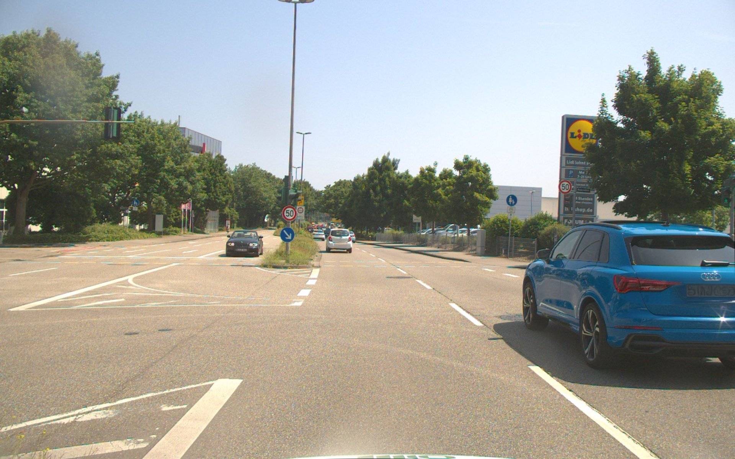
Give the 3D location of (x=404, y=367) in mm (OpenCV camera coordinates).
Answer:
(340, 1479, 6745)

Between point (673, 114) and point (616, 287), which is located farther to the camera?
point (673, 114)

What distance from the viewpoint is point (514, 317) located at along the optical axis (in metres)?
10.8

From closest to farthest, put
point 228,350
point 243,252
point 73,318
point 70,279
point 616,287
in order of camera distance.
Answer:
point 616,287
point 228,350
point 73,318
point 70,279
point 243,252

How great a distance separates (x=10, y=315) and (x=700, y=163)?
77.4 ft

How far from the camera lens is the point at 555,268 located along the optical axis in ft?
27.9

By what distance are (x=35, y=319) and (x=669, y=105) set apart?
2406 centimetres

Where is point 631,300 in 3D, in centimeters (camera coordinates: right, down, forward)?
(256, 70, 614)

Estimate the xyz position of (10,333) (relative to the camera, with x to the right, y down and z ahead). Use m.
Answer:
(-5.05, 1.43, 8.60)

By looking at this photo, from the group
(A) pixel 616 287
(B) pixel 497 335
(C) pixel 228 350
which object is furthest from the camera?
(B) pixel 497 335

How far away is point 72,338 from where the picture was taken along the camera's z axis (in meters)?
8.25

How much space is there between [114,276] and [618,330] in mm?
15610

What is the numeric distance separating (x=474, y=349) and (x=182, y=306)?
6.41m

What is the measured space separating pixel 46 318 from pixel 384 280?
989cm

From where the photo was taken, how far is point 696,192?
26.6 metres

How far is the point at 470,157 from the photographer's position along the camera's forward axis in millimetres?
43508

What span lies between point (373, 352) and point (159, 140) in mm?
66141

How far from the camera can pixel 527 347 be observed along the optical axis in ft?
26.2

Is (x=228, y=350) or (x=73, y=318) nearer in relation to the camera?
(x=228, y=350)

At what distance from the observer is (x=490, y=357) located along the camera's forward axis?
7368mm

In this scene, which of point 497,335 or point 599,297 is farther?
point 497,335

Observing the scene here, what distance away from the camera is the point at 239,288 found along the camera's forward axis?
51.5 feet

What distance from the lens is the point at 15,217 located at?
179 feet
